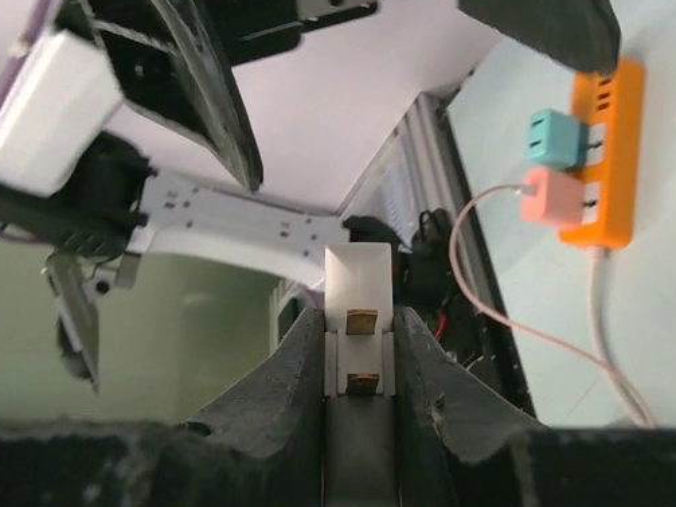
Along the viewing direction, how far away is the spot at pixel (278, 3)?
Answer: That's 18.3 cm.
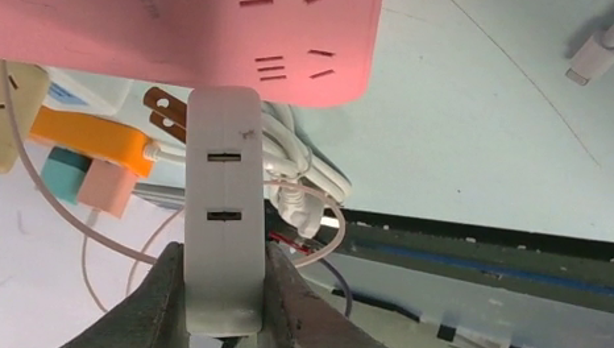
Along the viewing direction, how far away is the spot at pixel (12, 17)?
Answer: That's 12.1 cm.
